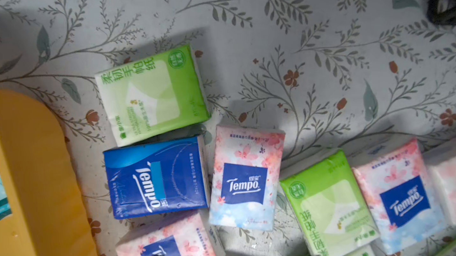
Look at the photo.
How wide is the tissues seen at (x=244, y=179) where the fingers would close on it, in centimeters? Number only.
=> 5.1
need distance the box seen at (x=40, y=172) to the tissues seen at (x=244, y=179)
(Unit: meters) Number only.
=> 0.141
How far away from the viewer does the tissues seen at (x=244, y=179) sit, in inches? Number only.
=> 6.5
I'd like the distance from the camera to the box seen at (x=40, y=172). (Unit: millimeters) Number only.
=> 146
